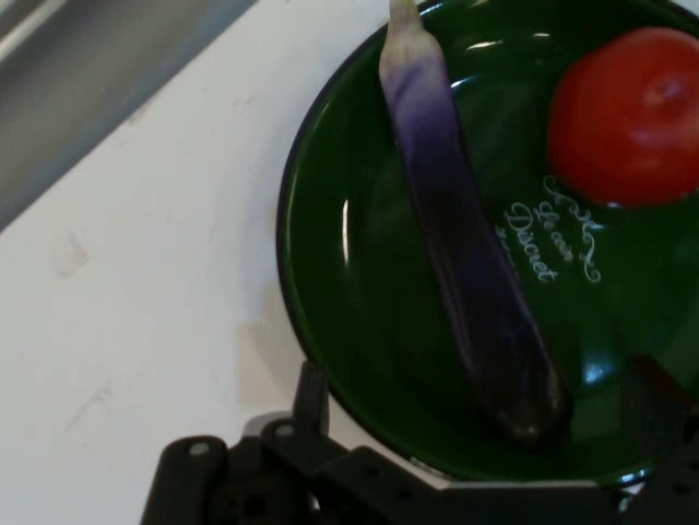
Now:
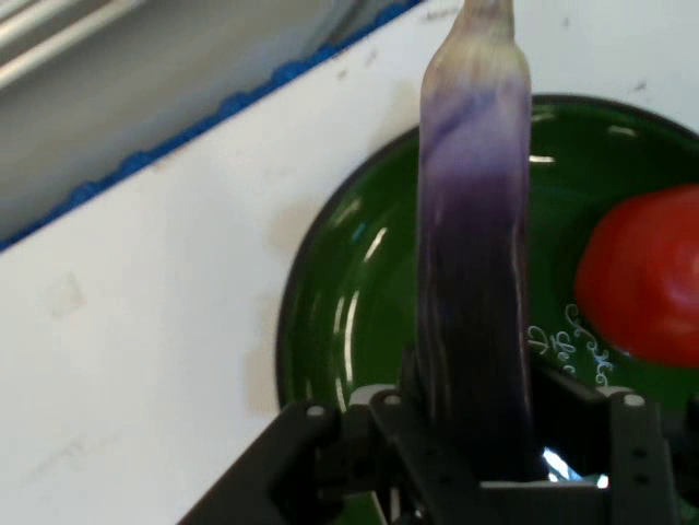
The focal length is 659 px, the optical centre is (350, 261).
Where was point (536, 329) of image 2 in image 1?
[519, 205]
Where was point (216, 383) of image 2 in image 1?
[227, 311]
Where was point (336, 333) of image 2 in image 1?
[330, 242]
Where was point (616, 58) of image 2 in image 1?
out of view
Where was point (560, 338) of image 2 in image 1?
[543, 208]
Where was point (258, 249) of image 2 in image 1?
[242, 180]
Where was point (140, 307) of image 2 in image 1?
[142, 255]
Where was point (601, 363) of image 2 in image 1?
[585, 223]
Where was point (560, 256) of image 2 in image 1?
[529, 131]
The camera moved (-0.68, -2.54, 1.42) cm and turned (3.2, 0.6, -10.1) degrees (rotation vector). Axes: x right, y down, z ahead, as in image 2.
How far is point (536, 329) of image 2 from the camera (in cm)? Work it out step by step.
In image 1: (519, 205)
Lens distortion: small
Without the rotation = (519, 205) rotated by (-3.2, -0.6, 10.1) degrees = (515, 272)
Shift in y = 272 − 329 = -57 px
Pixels from centre = 272 − 261 = 11 px
Depth = (focal length × move down − pixels from centre × move ahead) ÷ shift = (659 × (-2.54) − 11 × 1.42) ÷ (-57) = (-1673.86 − 15.62) ÷ (-57) = -1689.48 ÷ (-57) = 29.6 cm
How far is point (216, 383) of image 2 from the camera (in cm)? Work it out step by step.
In image 1: (227, 311)
Lens distortion: small
Without the rotation = (227, 311) rotated by (-3.2, -0.6, 10.1) degrees = (209, 325)
Shift in y = 325 − 383 = -58 px
Pixels from centre = 325 − 261 = 64 px
Depth = (focal length × move down − pixels from centre × move ahead) ÷ shift = (659 × (-2.54) − 64 × 1.42) ÷ (-58) = (-1673.86 − 90.88) ÷ (-58) = -1764.74 ÷ (-58) = 30.4 cm
